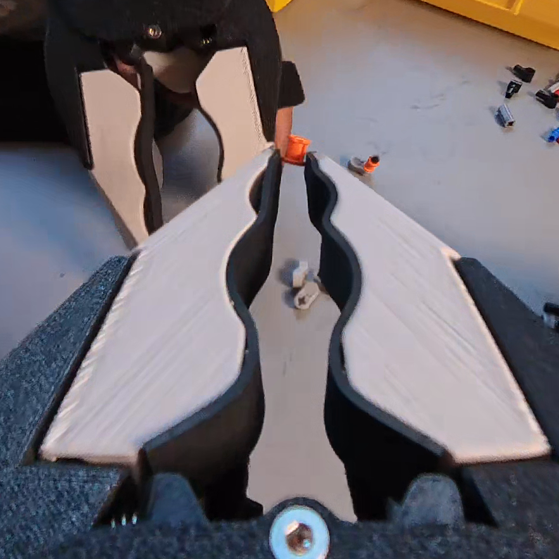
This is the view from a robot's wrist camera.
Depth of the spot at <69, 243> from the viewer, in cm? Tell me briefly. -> 28.2 centimetres from the camera.
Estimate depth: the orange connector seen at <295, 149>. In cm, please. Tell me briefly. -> Approximately 14.3 centimetres.
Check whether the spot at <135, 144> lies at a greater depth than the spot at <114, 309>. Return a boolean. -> True
